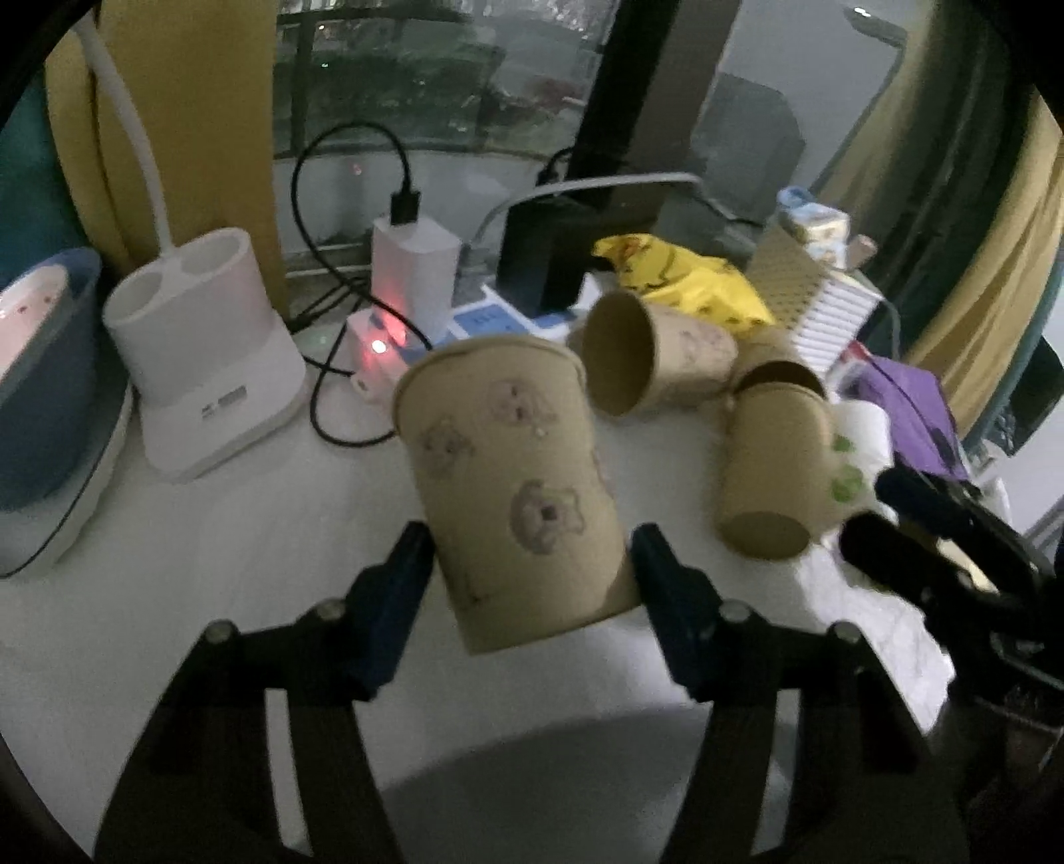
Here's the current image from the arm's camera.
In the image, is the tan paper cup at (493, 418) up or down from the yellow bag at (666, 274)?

down

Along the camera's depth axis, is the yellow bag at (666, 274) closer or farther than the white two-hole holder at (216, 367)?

farther

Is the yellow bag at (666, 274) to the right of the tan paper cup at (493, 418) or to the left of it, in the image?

right

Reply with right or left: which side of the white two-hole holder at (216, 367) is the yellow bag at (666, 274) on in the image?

right

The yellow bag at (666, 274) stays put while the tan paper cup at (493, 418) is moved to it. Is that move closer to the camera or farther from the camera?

farther

